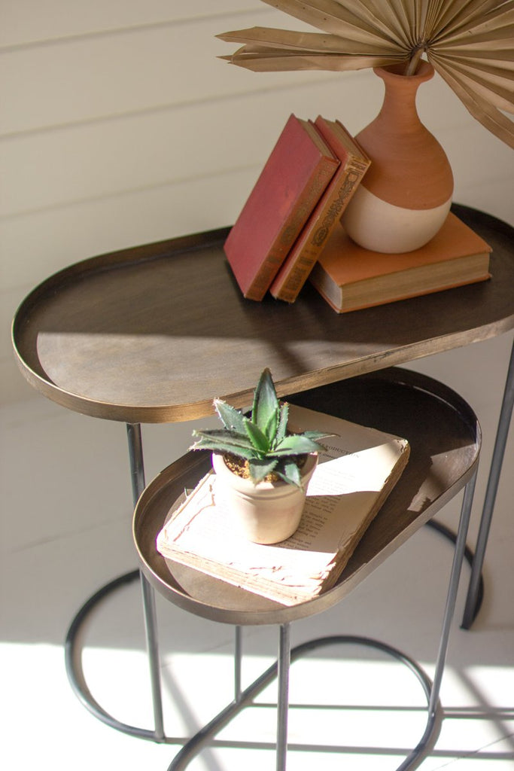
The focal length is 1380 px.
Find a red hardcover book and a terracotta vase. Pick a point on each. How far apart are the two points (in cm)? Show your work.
Red hardcover book: at (278, 205), depth: about 149.2 cm
Terracotta vase: at (399, 172), depth: about 148.3 cm
Difference across the image: about 13.5 cm
Depth difference = 149.2 - 148.3 = 0.9 cm
Distance = sqrt(difference across the image^2 + depth difference^2) = sqrt(13.5^2 + 0.9^2) = 13.5 cm
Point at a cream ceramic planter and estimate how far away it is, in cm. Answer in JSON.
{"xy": [262, 503], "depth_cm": 126.8}
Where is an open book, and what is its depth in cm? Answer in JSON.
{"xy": [318, 527], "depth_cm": 133.9}
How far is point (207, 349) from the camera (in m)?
1.461
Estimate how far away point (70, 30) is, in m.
1.944
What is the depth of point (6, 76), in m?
1.947
